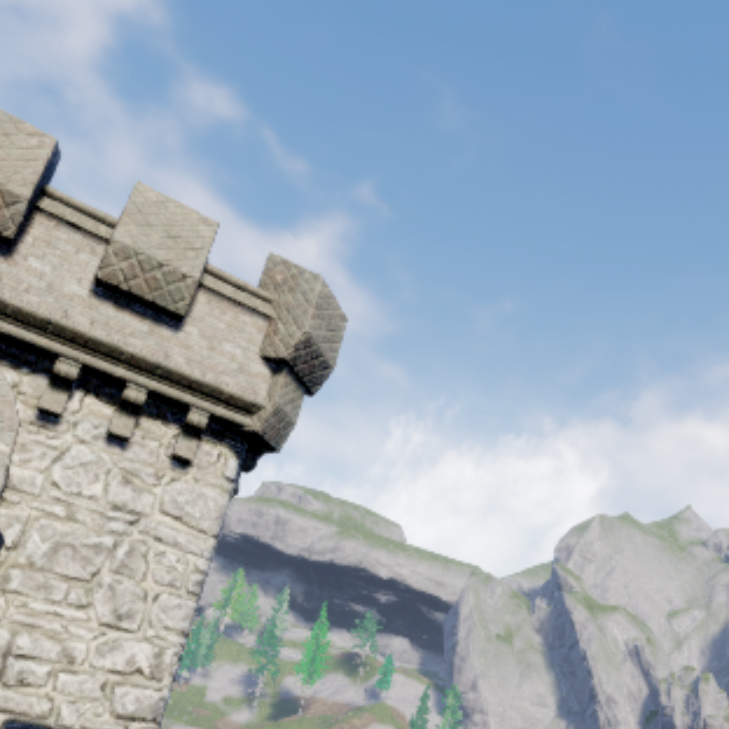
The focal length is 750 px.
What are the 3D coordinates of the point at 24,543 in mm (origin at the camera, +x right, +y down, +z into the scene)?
(-4882, 2765, 11992)

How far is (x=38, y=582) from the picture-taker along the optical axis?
11.8 m

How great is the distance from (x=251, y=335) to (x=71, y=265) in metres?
2.86

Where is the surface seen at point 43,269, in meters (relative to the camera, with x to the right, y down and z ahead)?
(-4.72, -1.26, 13.17)

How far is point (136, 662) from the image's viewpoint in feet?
39.1

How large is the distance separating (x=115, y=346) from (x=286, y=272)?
3.44m

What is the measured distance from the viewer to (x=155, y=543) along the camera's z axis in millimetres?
12715

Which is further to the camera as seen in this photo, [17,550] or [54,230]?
[54,230]

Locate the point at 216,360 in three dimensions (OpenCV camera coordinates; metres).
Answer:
(-2.39, 0.07, 13.80)

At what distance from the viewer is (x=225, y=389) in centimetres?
1361

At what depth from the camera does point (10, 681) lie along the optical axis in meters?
11.2

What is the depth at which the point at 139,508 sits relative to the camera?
1283 centimetres

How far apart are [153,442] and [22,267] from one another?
3.15m

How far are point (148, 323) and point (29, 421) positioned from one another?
92.9 inches

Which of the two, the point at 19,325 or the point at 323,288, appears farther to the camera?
the point at 323,288

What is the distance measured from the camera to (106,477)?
42.0 ft

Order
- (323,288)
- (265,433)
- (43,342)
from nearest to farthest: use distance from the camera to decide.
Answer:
1. (43,342)
2. (265,433)
3. (323,288)

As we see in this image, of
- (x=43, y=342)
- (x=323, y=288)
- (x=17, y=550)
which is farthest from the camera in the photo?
(x=323, y=288)

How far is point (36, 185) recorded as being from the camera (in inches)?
515

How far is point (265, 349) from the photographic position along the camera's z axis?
46.5ft

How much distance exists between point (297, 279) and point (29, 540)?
20.6 ft

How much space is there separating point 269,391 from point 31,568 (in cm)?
461

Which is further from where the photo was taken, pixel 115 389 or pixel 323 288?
pixel 323 288
